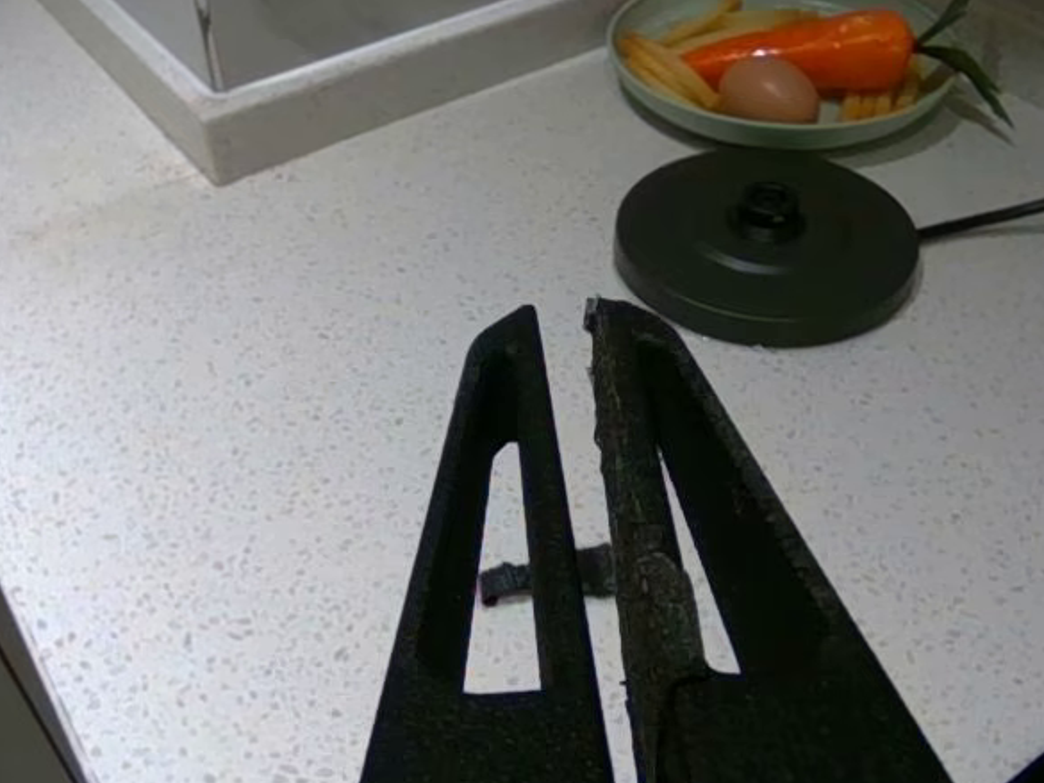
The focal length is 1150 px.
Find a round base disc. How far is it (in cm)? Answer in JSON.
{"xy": [762, 239], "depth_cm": 53.9}
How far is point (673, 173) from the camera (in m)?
0.591
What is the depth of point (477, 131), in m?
0.660
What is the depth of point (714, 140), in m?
0.642
